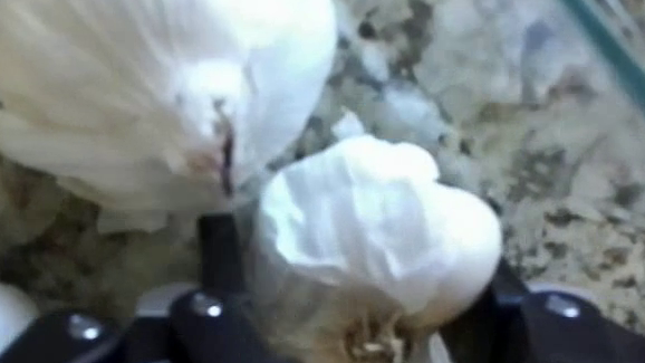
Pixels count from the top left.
1. Could you tell me how far apart the spot at (503, 111) and the smaller bulb located at (377, 228) really are?
Approx. 61 mm
2. Depth to the spot at (28, 51), please.
Approx. 120 mm
3. Let me know the depth of the spot at (67, 87).
Approx. 121 mm
4. the smaller bulb located at (377, 228) or the spot at (615, 287) nearer to camera
The smaller bulb located at (377, 228)
5. Figure out the depth difference between the spot at (503, 111) and the closer spot at (390, 311)
Approx. 46 mm
6. Between the spot at (410, 321) and the spot at (390, 311), what's the distance?
Approx. 4 mm
